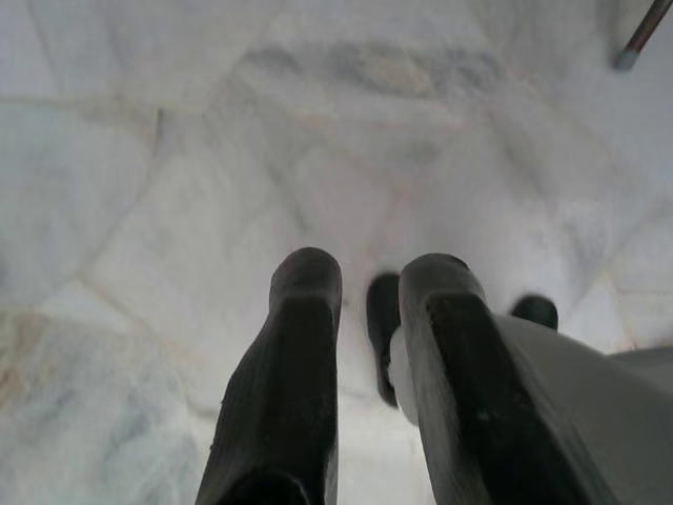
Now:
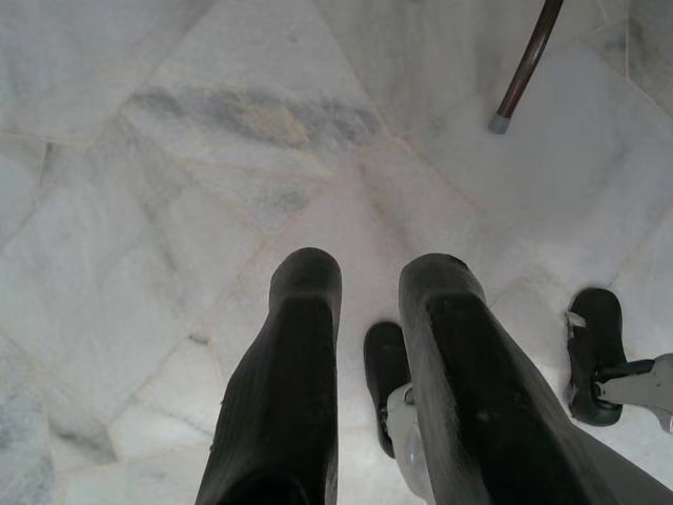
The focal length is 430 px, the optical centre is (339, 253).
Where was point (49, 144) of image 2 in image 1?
[160, 111]
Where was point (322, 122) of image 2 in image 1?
[447, 70]
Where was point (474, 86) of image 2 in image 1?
[596, 24]
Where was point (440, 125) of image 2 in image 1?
[564, 66]
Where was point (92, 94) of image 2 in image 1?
[202, 55]
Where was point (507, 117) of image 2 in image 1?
[637, 51]
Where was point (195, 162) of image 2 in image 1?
[319, 119]
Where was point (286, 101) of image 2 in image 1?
[408, 50]
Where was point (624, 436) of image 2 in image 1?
out of view
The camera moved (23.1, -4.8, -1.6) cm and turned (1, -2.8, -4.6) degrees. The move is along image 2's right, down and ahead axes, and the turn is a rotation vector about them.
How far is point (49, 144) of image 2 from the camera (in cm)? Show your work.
In image 1: (160, 111)
Lens distortion: small
With the camera's turn undone = (160, 111) rotated by (-1, 2.8, 4.6) degrees = (196, 109)
Parallax in x = 196 - 49 = 147 px
Pixels from centre = 196 - 339 = -143 px
Depth = (focal length × move right - pixels from centre × move ahead) / parallax = (430 × 23.1 - (-143) × (-1.6)) / 147 = (9933 - 228.8) / 147 = 9704.2 / 147 = 66.0 cm
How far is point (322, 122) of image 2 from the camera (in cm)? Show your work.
In image 1: (447, 70)
Lens distortion: small
With the camera's turn undone = (447, 70) rotated by (-1, 2.8, 4.6) degrees = (483, 86)
Parallax in x = 483 - 322 = 161 px
Pixels from centre = 483 - 339 = 144 px
Depth = (focal length × move right - pixels from centre × move ahead) / parallax = (430 × 23.1 - 144 × (-1.6)) / 161 = (9933 - (-230.4)) / 161 = 10163.4 / 161 = 63.1 cm
